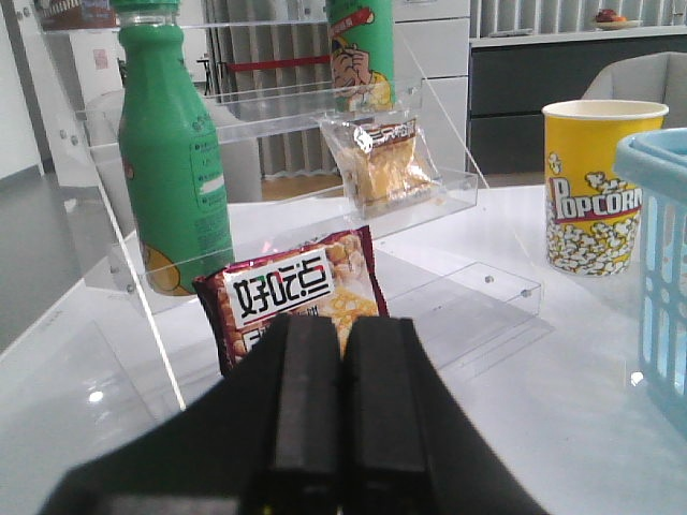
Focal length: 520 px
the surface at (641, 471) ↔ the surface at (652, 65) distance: 61.2 inches
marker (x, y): not in the image
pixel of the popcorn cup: (592, 184)
